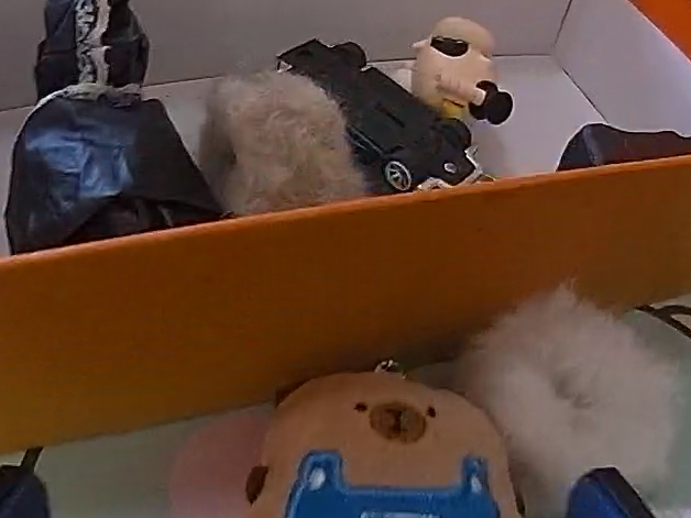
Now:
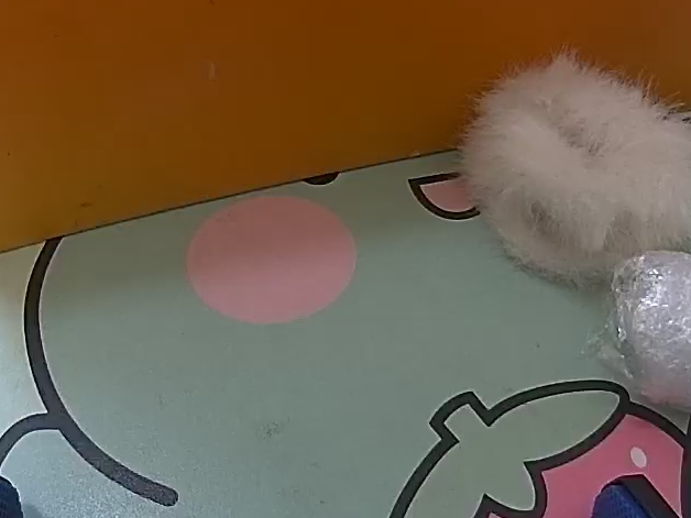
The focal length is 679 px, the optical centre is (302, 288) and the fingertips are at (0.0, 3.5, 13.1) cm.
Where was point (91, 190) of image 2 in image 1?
[72, 413]
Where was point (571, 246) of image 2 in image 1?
[548, 498]
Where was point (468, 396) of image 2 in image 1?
out of view
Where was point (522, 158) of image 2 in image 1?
[511, 416]
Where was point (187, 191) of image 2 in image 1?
[169, 413]
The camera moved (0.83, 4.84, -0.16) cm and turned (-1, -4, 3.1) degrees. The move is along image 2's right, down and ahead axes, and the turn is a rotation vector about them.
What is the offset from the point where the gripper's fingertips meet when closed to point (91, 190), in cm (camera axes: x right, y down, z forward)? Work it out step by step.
Match in image 1: (72, 413)
Lens distortion: small
Corrected for the turn = (72, 413) rotated by (1, 4, -3.1) degrees = (131, 409)
Shift in y = 409 - 190 = 219 px
Pixels from centre = 409 - 288 = 121 px
Depth = (focal length × move down - pixels from centre × move ahead) / shift = (679 × 4.84 - 121 × (-0.16)) / 219 = (3286.36 - (-19.36)) / 219 = 3305.72 / 219 = 15.1 cm
Right of the camera ≈ -4.9 cm
Down from the camera ≈ -2.3 cm
Offset = (right, down, depth) - fingertips = (-4.9, -2.3, 15.1) - (0.0, 3.5, 13.1) = (-4.9, -5.8, 2.0) cm
Between the fingers? no
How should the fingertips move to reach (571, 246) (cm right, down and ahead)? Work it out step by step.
Match in image 1: (548, 498)
Lens distortion: too large to triangulate
Depth ≈ 13.0 cm
Right of the camera ≈ 5.5 cm
Down from the camera ≈ -0.8 cm
Offset = (right, down, depth) - fingertips = (5.5, -0.8, 13.0) - (0.0, 3.5, 13.1) = (5.5, -4.3, -0.1) cm
Between the fingers? no
